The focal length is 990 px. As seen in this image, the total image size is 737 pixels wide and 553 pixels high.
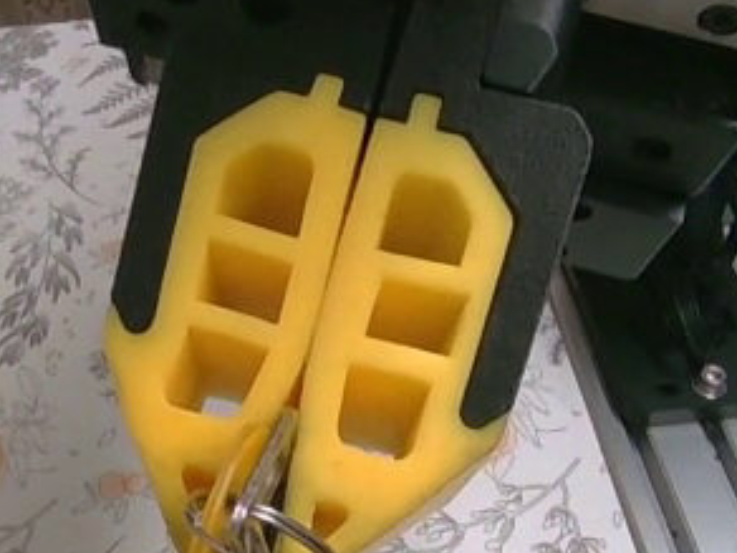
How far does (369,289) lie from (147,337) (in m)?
0.028

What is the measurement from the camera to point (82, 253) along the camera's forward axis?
46.7 centimetres

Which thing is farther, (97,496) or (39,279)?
(39,279)

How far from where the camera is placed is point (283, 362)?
0.121 metres

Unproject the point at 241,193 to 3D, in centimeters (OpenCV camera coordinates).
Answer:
(-1.7, -1.1, 12.8)

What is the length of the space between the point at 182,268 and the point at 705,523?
0.982ft

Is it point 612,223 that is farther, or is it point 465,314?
point 612,223

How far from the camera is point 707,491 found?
0.377 m

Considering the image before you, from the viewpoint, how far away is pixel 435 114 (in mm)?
124

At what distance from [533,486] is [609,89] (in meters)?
0.250

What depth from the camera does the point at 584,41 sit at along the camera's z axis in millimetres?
153

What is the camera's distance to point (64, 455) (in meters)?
0.379

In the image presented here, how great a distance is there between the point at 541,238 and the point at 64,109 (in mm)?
482

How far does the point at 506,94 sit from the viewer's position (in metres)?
0.124

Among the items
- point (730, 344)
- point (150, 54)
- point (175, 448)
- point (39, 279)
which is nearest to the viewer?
point (175, 448)

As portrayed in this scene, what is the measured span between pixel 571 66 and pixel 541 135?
33 mm

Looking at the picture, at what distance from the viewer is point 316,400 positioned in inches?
4.71

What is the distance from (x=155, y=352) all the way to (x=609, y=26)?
0.081 meters

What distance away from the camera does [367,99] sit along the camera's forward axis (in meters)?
0.126

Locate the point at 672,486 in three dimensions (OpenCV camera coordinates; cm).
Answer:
(11.5, 8.0, 37.8)

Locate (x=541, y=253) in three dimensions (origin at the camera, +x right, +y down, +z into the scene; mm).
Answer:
(21, -3, 122)

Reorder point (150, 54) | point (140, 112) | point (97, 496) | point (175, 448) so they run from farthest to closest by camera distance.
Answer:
point (140, 112) → point (97, 496) → point (150, 54) → point (175, 448)

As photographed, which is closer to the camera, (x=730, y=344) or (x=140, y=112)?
(x=730, y=344)
